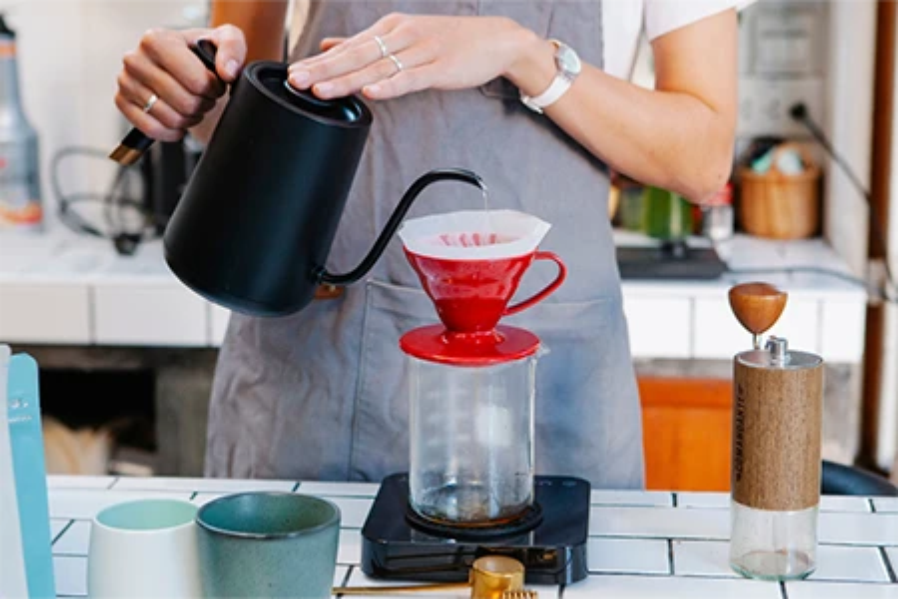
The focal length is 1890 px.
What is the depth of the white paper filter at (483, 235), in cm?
139.4
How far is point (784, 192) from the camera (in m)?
2.87
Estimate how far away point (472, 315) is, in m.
1.35
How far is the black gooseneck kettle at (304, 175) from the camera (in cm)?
140.7
